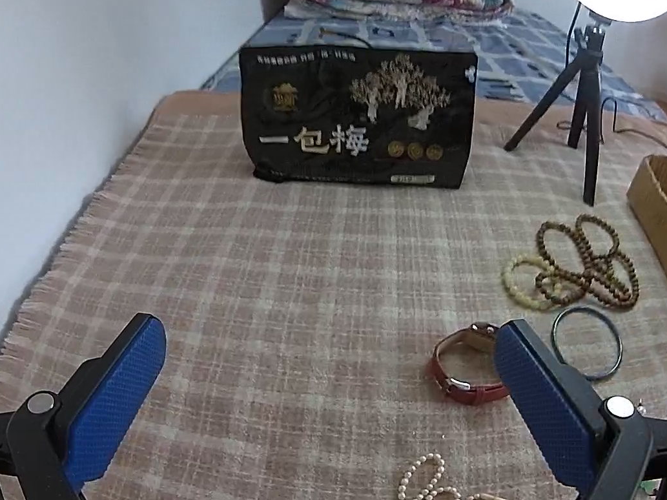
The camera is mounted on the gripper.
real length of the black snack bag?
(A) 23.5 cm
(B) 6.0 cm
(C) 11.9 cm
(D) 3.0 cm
A
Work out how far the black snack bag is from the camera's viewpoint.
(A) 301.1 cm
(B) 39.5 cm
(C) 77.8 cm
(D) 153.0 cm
B
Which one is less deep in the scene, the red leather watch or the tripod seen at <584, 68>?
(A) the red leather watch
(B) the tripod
A
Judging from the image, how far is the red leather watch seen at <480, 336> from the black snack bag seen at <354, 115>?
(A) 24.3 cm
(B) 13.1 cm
A
